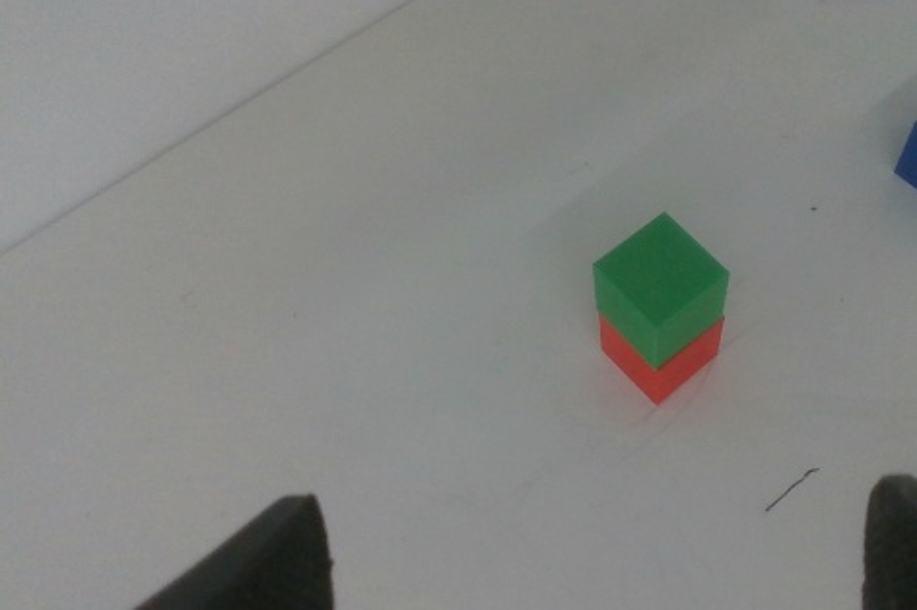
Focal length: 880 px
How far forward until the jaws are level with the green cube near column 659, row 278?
Approx. 0.307 m.
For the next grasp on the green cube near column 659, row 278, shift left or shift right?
Right.
